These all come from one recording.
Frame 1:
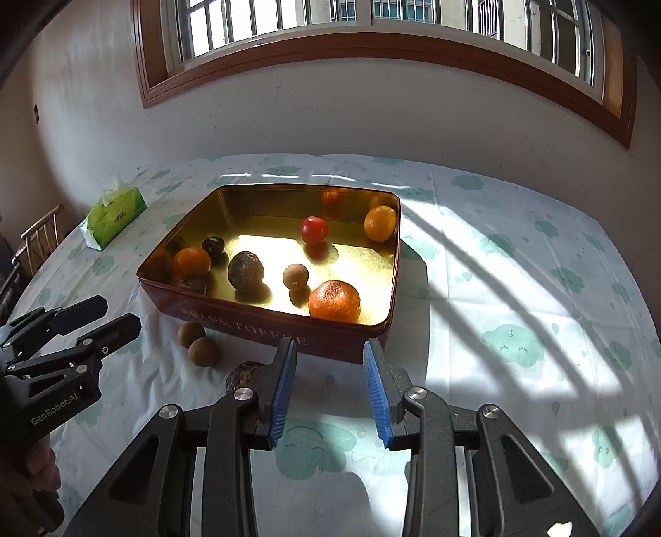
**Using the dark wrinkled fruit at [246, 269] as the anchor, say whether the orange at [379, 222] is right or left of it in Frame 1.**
right

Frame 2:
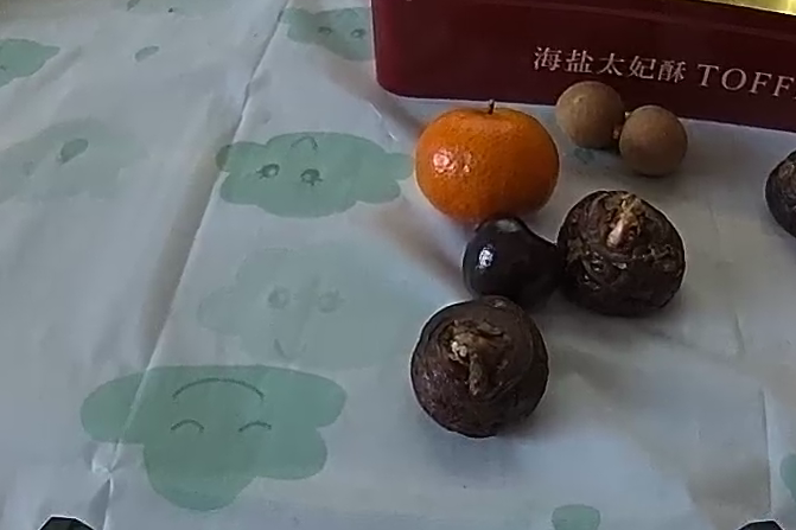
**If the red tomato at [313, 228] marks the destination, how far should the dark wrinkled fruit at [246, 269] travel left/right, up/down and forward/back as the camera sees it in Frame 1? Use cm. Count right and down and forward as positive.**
(+5.9, -4.5, +3.7)

